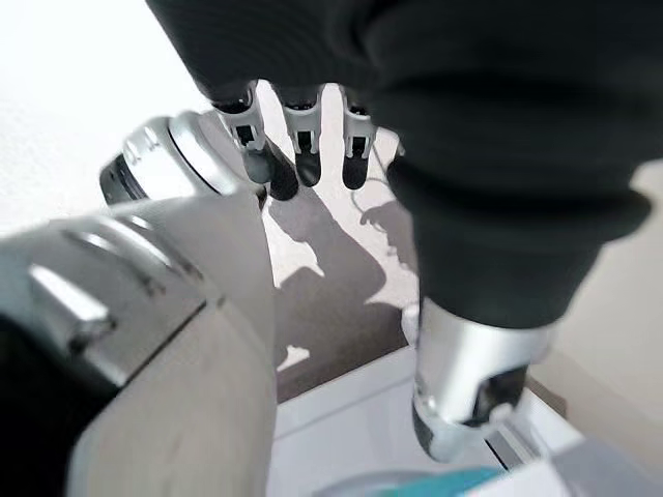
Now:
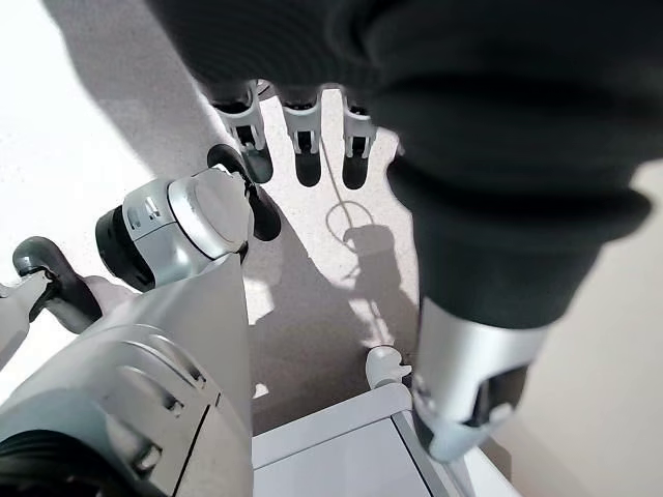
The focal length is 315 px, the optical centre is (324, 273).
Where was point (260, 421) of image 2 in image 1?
[300, 387]
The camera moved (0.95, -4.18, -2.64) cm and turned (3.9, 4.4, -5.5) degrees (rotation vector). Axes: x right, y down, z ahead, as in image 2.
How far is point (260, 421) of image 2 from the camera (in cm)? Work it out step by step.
In image 1: (300, 387)
Lens distortion: small
Corrected for the turn = (300, 387) rotated by (-3.9, -4.4, 5.5) degrees = (262, 409)
Shift in y = 409 - 421 = -12 px
Pixels from centre = 409 - 273 = 136 px
Depth = (focal length × move down - pixels from centre × move ahead) / shift = (315 × (-4.18) - 136 × (-2.64)) / (-12) = (-1316.7 - (-359.04)) / (-12) = -957.66 / (-12) = 79.8 cm
